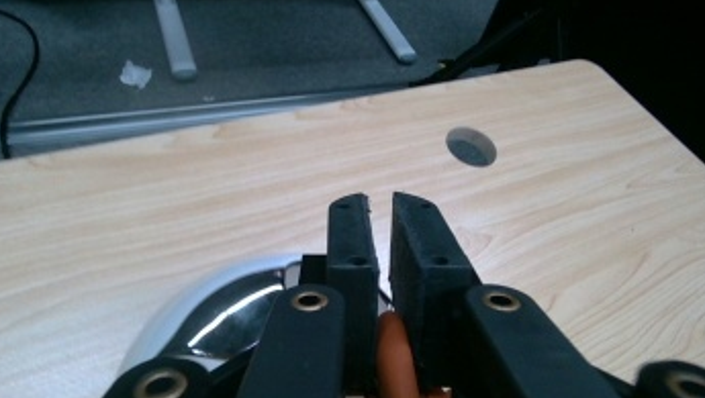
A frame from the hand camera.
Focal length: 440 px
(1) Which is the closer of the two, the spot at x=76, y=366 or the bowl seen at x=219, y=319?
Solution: bowl seen at x=219, y=319
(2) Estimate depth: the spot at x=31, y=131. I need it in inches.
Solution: 41.5
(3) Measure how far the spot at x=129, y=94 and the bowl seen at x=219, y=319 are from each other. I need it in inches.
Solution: 48.4
